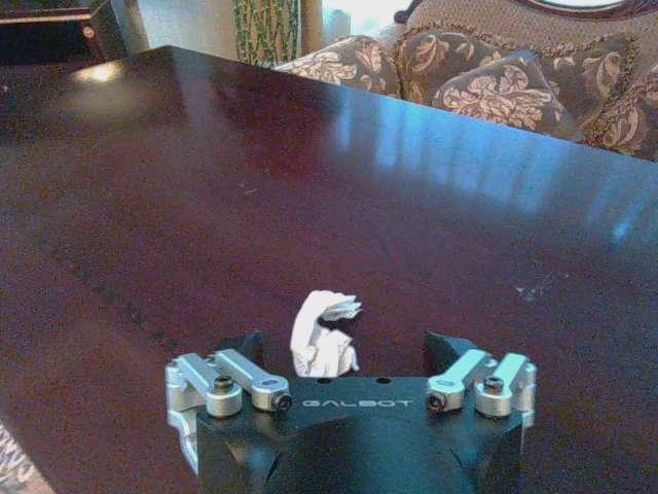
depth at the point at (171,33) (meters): 2.316
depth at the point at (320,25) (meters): 2.453
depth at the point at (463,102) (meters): 1.195
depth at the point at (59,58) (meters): 1.877
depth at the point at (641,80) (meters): 1.081
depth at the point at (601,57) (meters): 1.140
